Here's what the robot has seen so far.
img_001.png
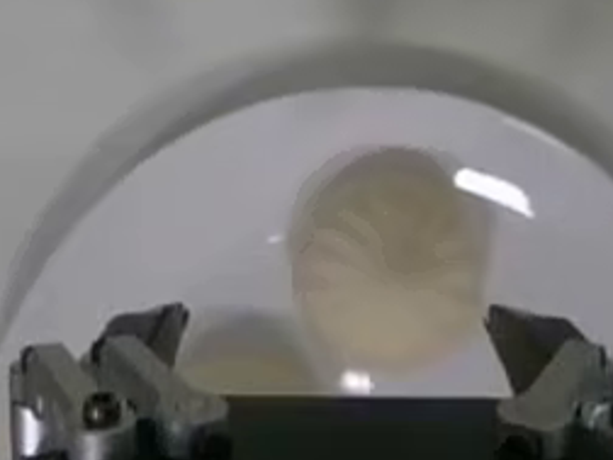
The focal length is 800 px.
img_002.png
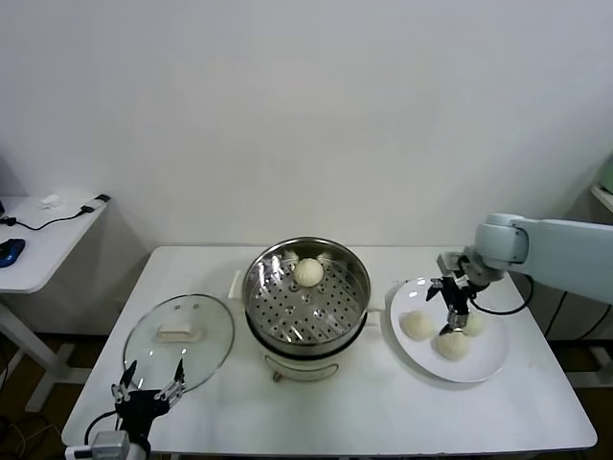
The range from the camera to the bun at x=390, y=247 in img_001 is 13 inches.
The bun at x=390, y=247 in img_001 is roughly 3 inches across.
